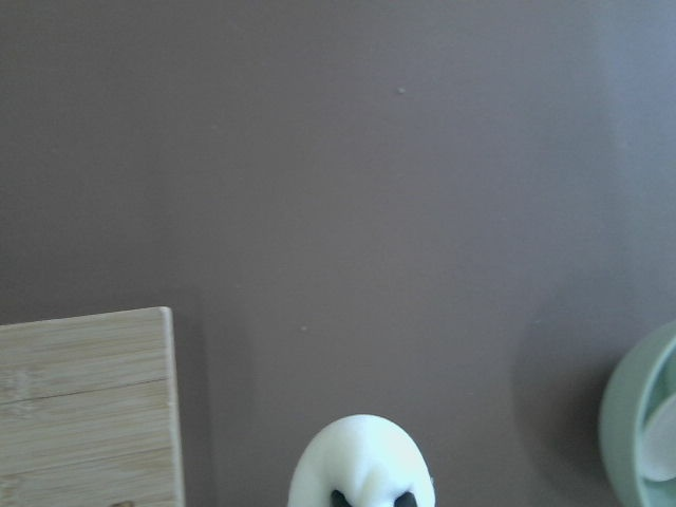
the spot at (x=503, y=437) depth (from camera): 10.9 inches
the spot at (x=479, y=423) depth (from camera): 10.8 inches
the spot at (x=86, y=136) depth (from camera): 9.8 inches
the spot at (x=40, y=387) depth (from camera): 8.6 inches
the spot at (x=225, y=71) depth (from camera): 10.5 inches
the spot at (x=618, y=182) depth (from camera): 12.2 inches
